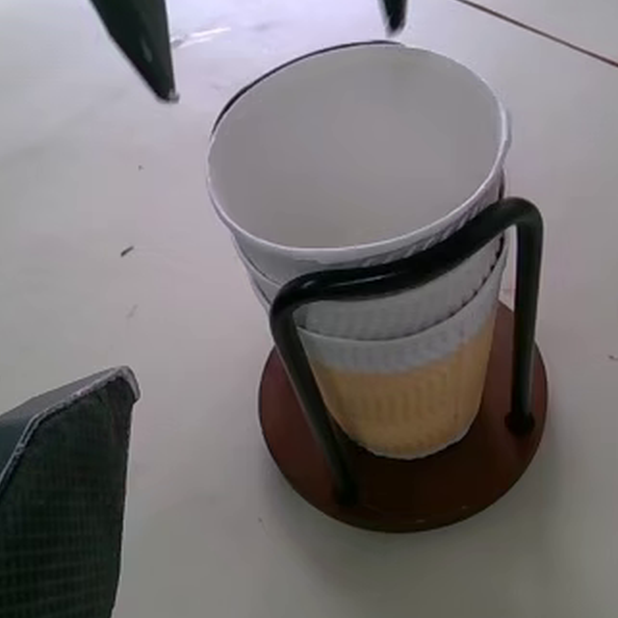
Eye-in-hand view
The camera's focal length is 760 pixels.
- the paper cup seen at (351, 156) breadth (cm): 7
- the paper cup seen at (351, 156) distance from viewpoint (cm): 20
